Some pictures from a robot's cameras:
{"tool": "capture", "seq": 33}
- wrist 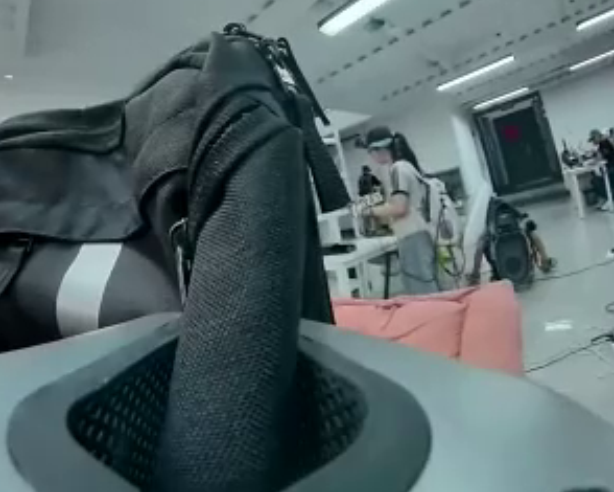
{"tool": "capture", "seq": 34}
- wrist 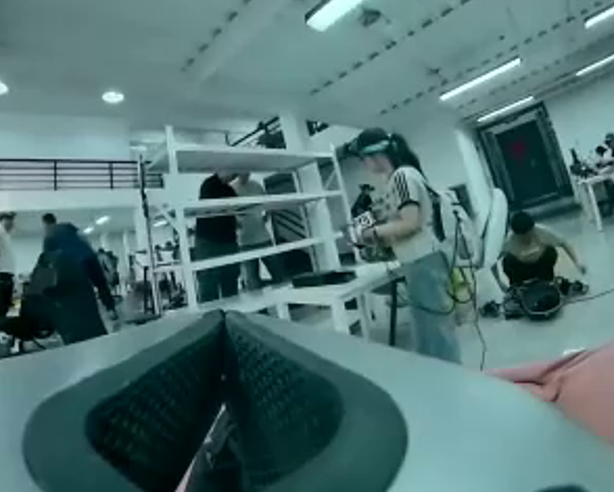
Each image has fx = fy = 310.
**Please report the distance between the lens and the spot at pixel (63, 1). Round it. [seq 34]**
Around 130 cm.

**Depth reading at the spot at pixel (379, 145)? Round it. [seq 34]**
That's 170 cm.

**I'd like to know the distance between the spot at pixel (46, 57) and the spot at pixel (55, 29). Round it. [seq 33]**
Close to 32 cm.

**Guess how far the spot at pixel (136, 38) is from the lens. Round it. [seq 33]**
The spot at pixel (136, 38) sits about 216 cm away.

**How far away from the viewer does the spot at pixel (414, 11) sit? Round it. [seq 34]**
Estimated at 263 cm.

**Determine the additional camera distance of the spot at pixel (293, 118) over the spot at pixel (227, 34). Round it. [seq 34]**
It's 160 cm deeper.

